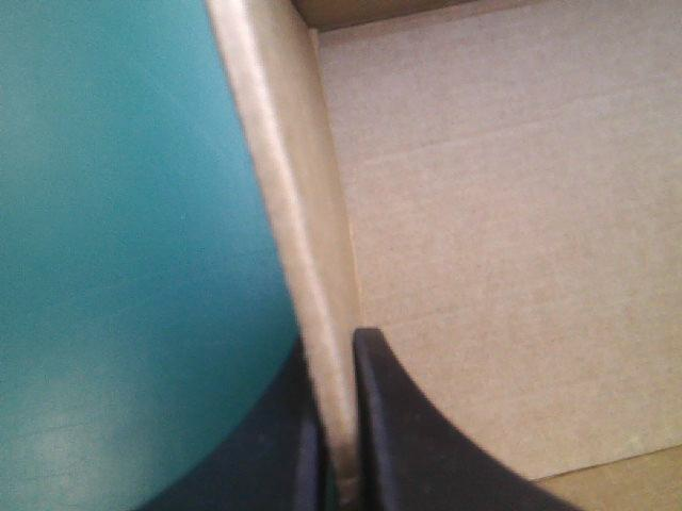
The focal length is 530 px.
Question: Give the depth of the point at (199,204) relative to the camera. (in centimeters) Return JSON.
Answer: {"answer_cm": 27}

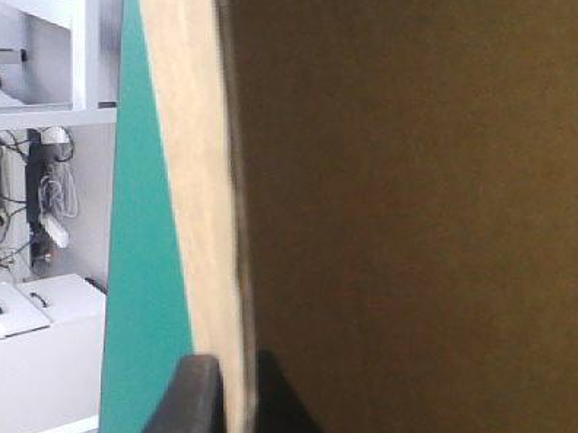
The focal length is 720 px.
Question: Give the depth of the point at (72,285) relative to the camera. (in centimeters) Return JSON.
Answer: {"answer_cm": 244}

